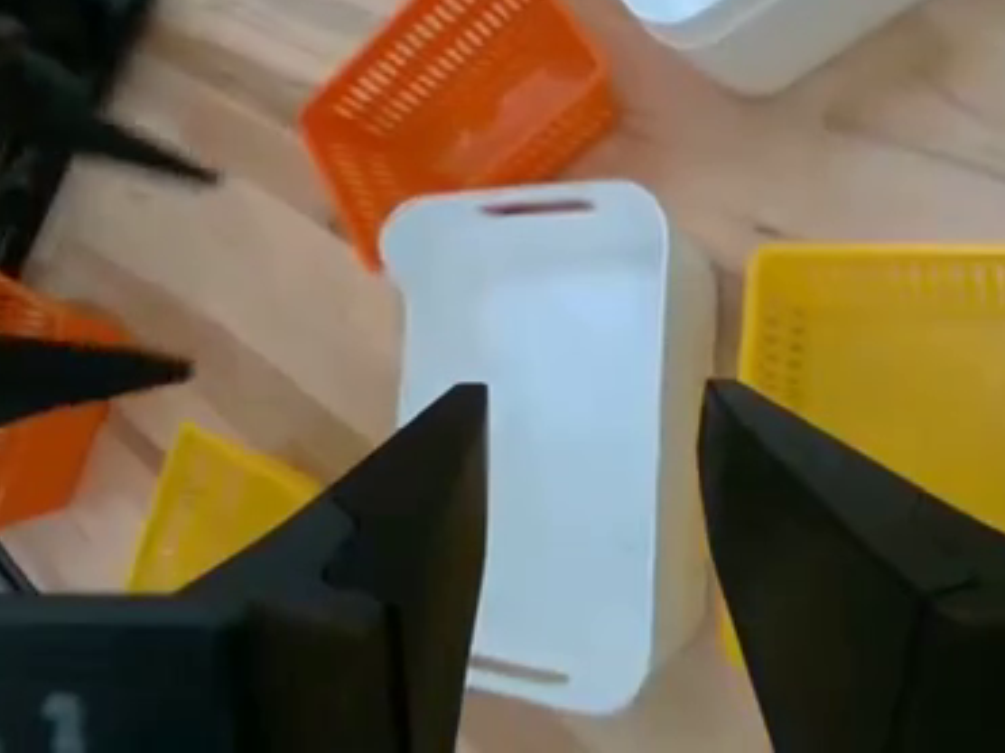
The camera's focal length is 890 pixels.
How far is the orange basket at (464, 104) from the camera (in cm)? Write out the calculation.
True size ~ 15.4 cm
Edges: (330, 186), (570, 15)
Apparent size = sqrt((570 - 330)**2 + (186 - 15)**2) = 295 px
Distance = focal length * true size / apparent size = 890 * 15.4 / 295 = 46.5 cm
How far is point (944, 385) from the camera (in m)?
0.35
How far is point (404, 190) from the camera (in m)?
0.49
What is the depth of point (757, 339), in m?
0.34
